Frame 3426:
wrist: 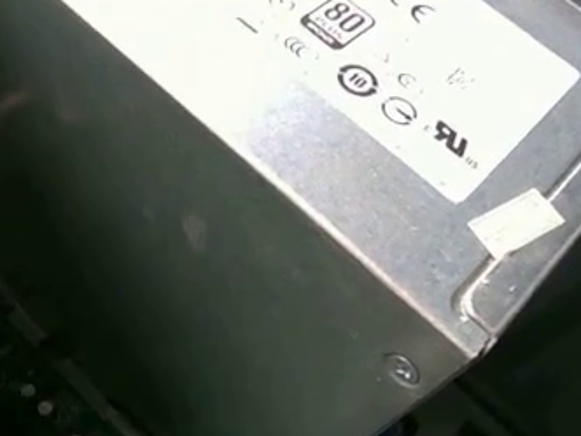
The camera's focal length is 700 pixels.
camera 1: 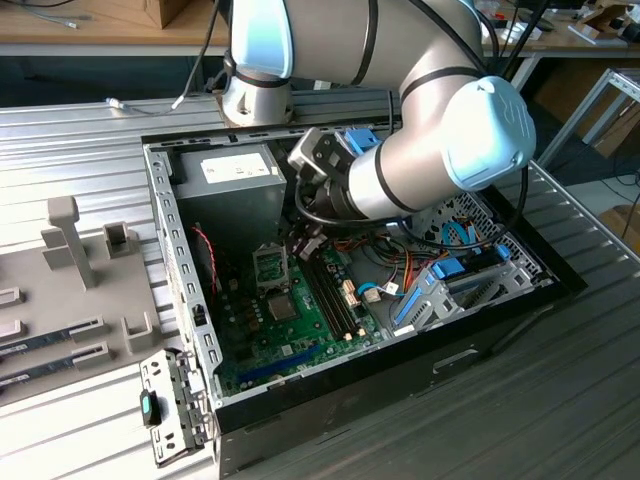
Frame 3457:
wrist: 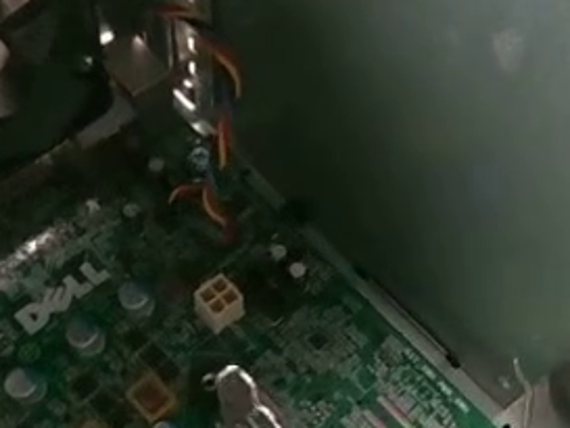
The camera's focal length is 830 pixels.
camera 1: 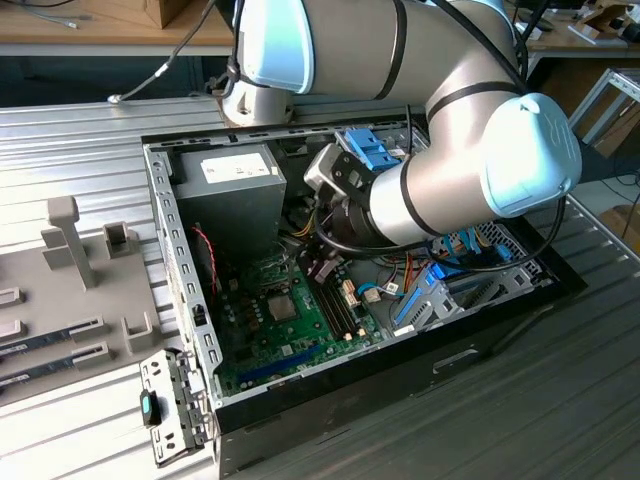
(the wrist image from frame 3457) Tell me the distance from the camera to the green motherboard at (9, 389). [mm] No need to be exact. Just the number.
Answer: 221
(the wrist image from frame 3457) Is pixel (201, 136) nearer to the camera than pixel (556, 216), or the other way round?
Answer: pixel (556, 216)
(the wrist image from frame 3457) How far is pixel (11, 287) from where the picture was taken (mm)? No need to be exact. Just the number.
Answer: 237
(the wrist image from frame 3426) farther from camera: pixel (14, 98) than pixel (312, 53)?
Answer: Yes.
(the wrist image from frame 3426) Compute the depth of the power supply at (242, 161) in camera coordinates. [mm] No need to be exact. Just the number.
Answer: 101
